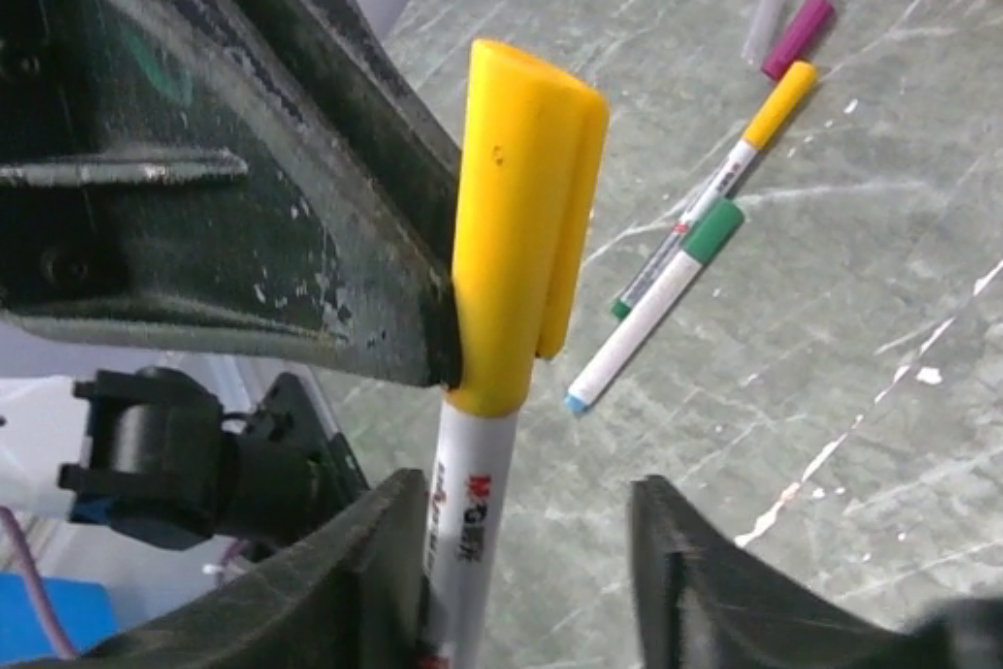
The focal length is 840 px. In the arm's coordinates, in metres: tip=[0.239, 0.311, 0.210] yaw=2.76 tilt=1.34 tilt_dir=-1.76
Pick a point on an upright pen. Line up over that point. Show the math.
Upright pen: at (458, 545)
Going straight down, the gripper lands at: (918, 612)
Error right in the picture ≈ 0.016 m (as if seen from straight overhead; perspective puts the point's pixel left of the landing spot)
Error up in the picture ≈ -0.016 m (as if seen from straight overhead; perspective puts the point's pixel above the landing spot)
Picture right, in the arm's axes = (cos(yaw), sin(yaw)) = (cos(2.76), sin(2.76)) = (-0.928, 0.372)
Picture up, in the arm's axes = (-sin(yaw), cos(yaw)) = (-0.372, -0.928)
Move = error right × picture right + error up × picture up = 0.016 × (-0.928, 0.372) + (-0.016) × (-0.372, -0.928) = (-0.009, 0.021) m
Target = tip + move = (0.239, 0.311) + (-0.009, 0.021) = (0.230, 0.332) m
Length of the move = √((-0.009)² + 0.021²) = 0.023 m
Lined up already (within 0.02 m)? 0.023 ≥ 0.02, so no
